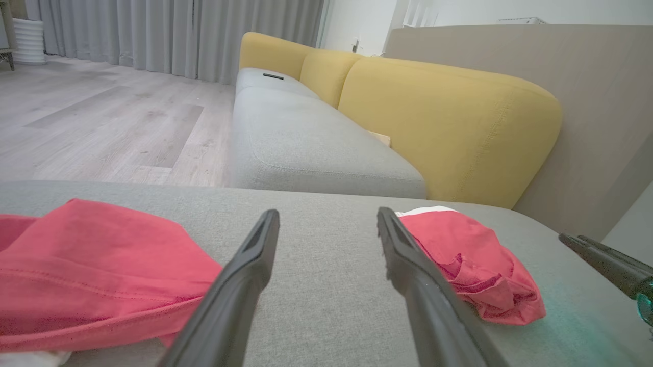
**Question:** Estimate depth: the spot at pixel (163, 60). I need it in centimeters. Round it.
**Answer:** 295 cm

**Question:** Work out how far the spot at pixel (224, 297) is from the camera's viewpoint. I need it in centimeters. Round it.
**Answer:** 7 cm

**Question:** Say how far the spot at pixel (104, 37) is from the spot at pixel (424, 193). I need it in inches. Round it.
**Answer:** 151 in

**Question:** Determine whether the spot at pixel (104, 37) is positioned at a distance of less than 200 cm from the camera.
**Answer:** No

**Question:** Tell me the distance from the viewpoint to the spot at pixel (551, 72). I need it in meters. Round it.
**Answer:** 0.78 m

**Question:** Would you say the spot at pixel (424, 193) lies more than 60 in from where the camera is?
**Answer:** No

